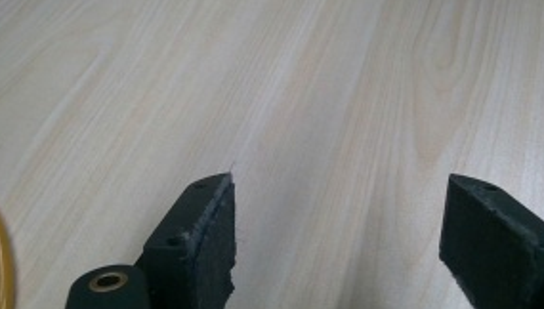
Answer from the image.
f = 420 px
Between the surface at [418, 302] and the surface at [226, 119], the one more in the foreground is the surface at [418, 302].
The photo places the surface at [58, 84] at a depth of 200 mm.
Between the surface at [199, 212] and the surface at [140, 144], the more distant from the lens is the surface at [140, 144].
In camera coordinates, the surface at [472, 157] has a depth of 159 mm.
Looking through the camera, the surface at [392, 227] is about 146 mm away.
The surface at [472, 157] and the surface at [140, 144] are 135 mm apart.
